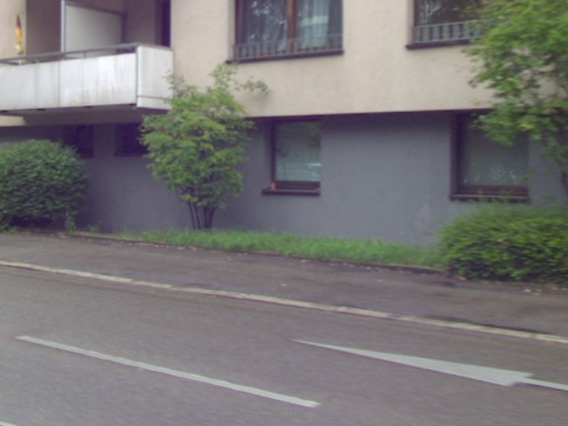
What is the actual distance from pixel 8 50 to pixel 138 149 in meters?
4.23

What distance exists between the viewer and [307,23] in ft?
47.1

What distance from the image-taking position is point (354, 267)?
12047 mm

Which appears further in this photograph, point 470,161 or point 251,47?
point 251,47

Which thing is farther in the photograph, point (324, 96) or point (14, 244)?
point (14, 244)

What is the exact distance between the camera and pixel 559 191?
40.5 feet

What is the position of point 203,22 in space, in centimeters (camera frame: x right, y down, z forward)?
(-152, -353, 1494)

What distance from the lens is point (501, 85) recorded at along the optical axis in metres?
10.5

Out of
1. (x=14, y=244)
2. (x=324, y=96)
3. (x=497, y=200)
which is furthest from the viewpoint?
(x=14, y=244)

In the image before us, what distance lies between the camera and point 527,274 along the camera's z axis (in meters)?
10.7

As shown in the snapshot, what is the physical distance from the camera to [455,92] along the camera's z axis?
1260cm

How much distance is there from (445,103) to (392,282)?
10.9 feet

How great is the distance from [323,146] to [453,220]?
2.66 m

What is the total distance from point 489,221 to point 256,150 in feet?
16.6

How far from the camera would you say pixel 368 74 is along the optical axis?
13297 millimetres

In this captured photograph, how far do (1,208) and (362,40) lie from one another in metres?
8.59

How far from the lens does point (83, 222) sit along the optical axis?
17.3 metres

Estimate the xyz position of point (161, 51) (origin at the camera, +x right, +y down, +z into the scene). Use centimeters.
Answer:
(-234, -301, 1498)

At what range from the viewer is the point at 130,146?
17.0m

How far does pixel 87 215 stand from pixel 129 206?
1.20 meters

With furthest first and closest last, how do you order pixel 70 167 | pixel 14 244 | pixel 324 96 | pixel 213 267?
1. pixel 70 167
2. pixel 14 244
3. pixel 324 96
4. pixel 213 267

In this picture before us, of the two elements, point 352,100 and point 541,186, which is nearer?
point 541,186

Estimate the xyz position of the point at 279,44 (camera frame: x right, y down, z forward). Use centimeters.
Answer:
(-11, -302, 1463)
